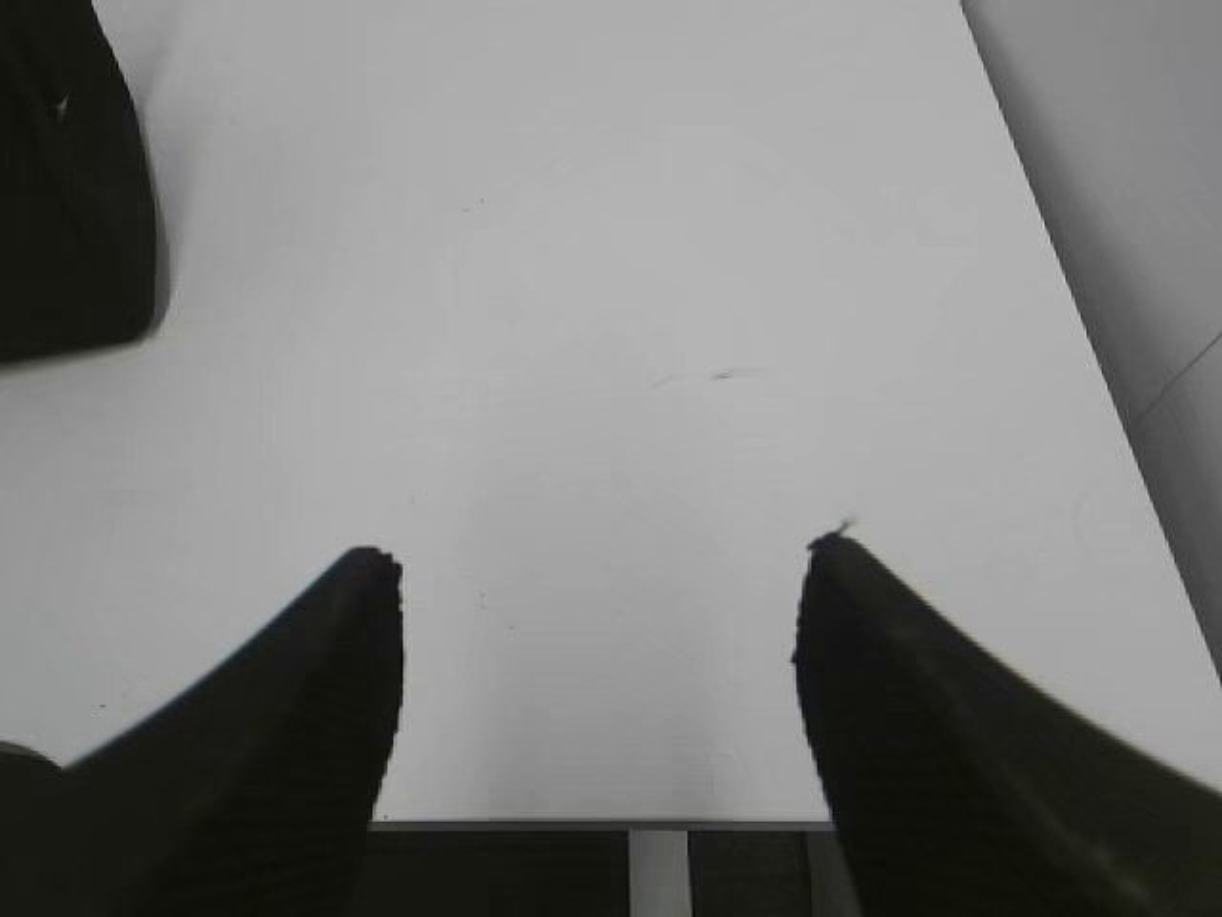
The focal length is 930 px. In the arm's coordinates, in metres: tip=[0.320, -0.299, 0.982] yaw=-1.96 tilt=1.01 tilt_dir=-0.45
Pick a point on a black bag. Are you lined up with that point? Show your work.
Black bag: at (79, 214)
Going straight down, the gripper lands at: (534, 874)
Gap right in the picture ≈ -0.169 m
Gap up in the picture ≈ 0.204 m
Picture right, in the arm's axes = (cos(yaw), sin(yaw)) = (cos(-1.96), sin(-1.96)) = (-0.379, -0.925)
Picture up, in the arm's axes = (-sin(yaw), cos(yaw)) = (0.925, -0.379)
Move = gap right × picture right + gap up × picture up = -0.169 × (-0.379, -0.925) + 0.204 × (0.925, -0.379) = (0.253, 0.079) m
Goal = tip + move = (0.320, -0.299) + (0.253, 0.079) = (0.573, -0.220) m
Length of the move = √(0.253² + 0.079²) = 0.265 m
Lined up (within 0.02 m)? 0.265 ≥ 0.02, so no
